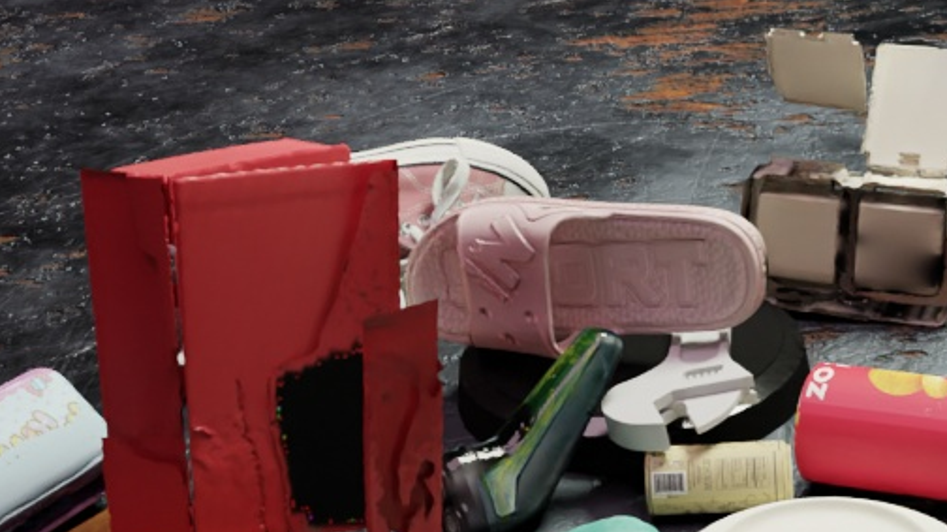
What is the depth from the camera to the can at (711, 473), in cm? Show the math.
Opposite edges: (645, 483), (794, 474)
Physical size across the line of sight ≈ 8.3 cm
Size in the image = √((794 - 645)² + (483 - 474)²) = 149 px
Focal length ≈ 1720 px
Distance = focal length · physical size / size in the image = 1720 · 8.3 / 149 = 95.8 cm
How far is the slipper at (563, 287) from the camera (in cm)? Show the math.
Opposite edges: (403, 276), (768, 278)
Physical size across the line of sight ≈ 21.9 cm
Size in the image = √((768 - 403)² + (278 - 276)²) = 365 px
Distance = focal length · physical size / size in the image = 1720 · 21.9 / 365 = 103.2 cm
